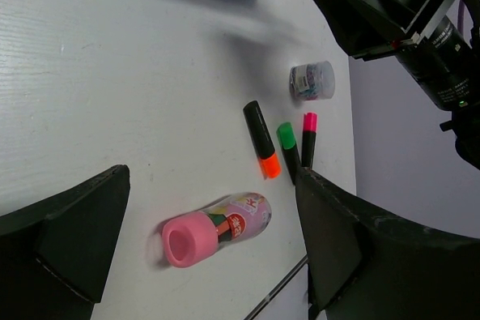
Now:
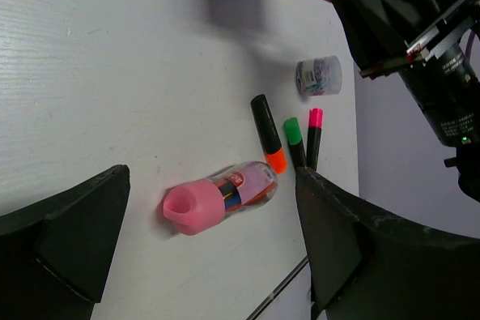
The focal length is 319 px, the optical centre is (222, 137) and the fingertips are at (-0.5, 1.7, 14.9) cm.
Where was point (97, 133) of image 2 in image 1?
[91, 143]
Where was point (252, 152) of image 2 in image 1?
[246, 158]
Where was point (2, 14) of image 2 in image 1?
out of view
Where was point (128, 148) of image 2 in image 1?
[122, 157]
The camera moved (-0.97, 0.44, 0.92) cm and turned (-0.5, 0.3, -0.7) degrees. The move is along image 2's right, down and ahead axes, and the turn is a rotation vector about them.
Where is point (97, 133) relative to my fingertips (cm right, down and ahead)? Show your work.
Same point in image 1: (91, 143)
Lens distortion: small
With the camera's turn undone = (91, 143) rotated by (0.5, -0.3, 0.7) degrees = (89, 139)
Disparity in x = 89 - 97 = -8 px, too small to triangulate
Estimated depth ~ 22.2 cm
Right of the camera = (x - centre x) * depth / focal length = (97 - 222) * 22.2 / 319 = -8.7 cm
Down from the camera = (y - centre y) * depth / focal length = (133 - 137) * 22.2 / 319 = -0.3 cm
Offset = (right, down, depth) - fingertips = (-8.7, -0.3, 22.2) - (-0.5, 1.7, 14.9) = (-8.2, -2.0, 7.3) cm
Between the fingers? no
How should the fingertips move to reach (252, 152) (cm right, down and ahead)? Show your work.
Same point in image 1: (246, 158)
Lens distortion: small
With the camera's turn undone = (246, 158) rotated by (0.5, -0.3, 0.7) degrees = (244, 155)
Disparity in x = 244 - 252 = -8 px, too small to triangulate
Estimated depth ~ 38.8 cm
Right of the camera = (x - centre x) * depth / focal length = (252 - 222) * 38.8 / 319 = 3.6 cm
Down from the camera = (y - centre y) * depth / focal length = (152 - 137) * 38.8 / 319 = 1.8 cm
Offset = (right, down, depth) - fingertips = (3.6, 1.8, 38.8) - (-0.5, 1.7, 14.9) = (4.1, 0.1, 23.9) cm
Between the fingers? no
